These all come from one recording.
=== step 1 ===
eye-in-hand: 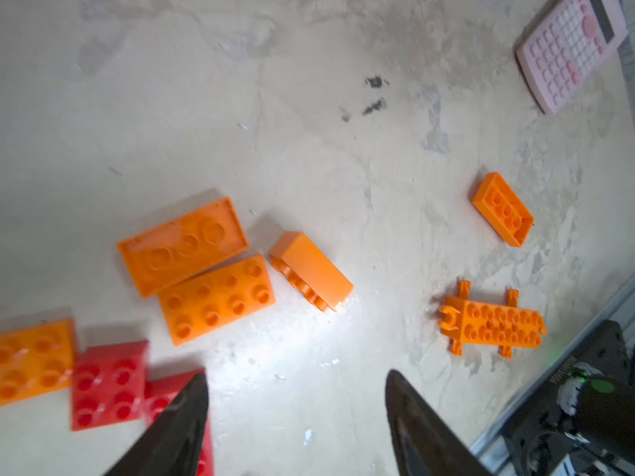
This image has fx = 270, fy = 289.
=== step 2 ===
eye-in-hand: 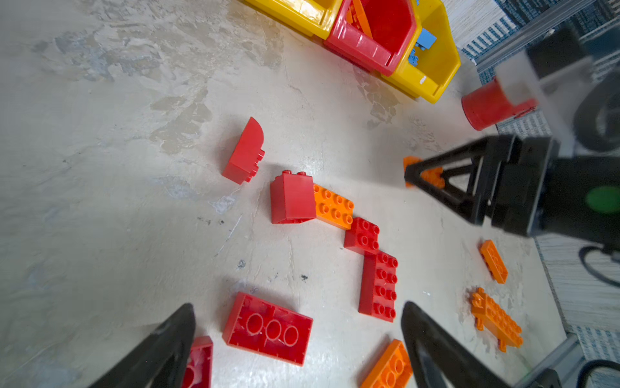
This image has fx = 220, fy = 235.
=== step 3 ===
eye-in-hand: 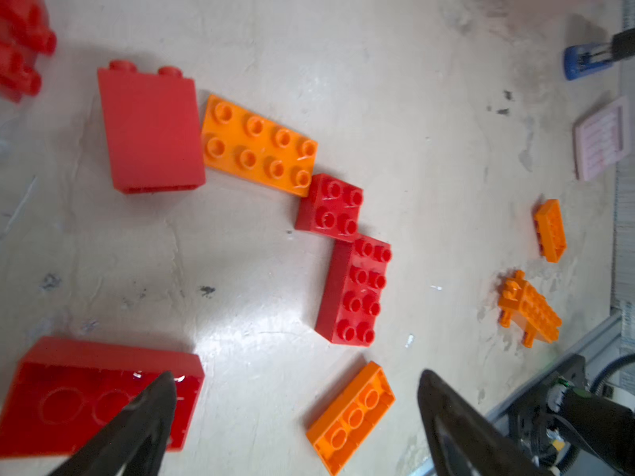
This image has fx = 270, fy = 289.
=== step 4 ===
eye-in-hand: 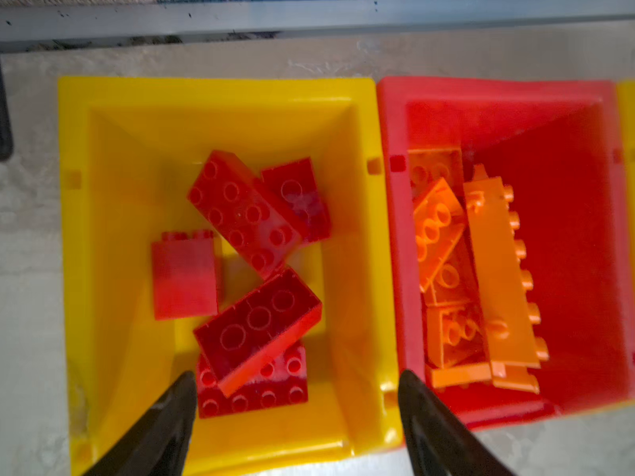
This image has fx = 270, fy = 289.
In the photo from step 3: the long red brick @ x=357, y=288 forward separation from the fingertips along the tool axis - 7 cm
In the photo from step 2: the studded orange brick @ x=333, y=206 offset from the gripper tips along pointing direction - 14 cm
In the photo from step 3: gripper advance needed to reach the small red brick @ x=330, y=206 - 8 cm
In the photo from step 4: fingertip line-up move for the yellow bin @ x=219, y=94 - left: 3 cm / up: 9 cm
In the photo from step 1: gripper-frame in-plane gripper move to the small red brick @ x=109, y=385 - left: 9 cm / down: 4 cm
